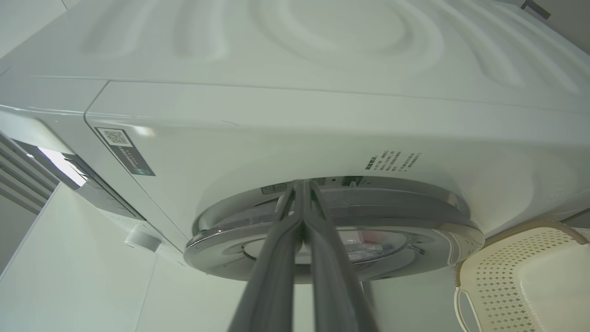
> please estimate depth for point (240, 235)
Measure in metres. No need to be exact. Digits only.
0.24
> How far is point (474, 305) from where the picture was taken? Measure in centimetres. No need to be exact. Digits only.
46
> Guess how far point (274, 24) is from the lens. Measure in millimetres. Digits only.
225
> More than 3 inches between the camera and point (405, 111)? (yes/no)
yes
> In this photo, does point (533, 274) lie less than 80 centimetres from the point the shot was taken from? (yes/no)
yes
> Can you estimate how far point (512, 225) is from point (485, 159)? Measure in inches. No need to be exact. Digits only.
9
